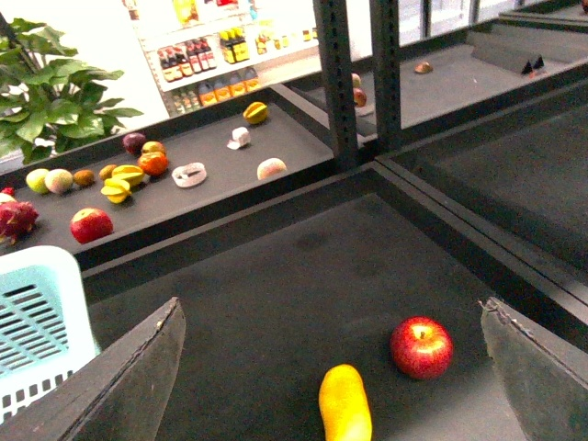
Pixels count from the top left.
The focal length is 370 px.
Say the red apple is blown rightward. Does it drift toward the edge or the middle of the image?
=> The edge
If someone blew on the red apple from the side facing away from the middle of the photo, which way would it drift in the image, left or right?
=> Left
Should a rope on the basket near (x=38, y=311) be pulled rightwards to centre it in the frame?
=> Yes
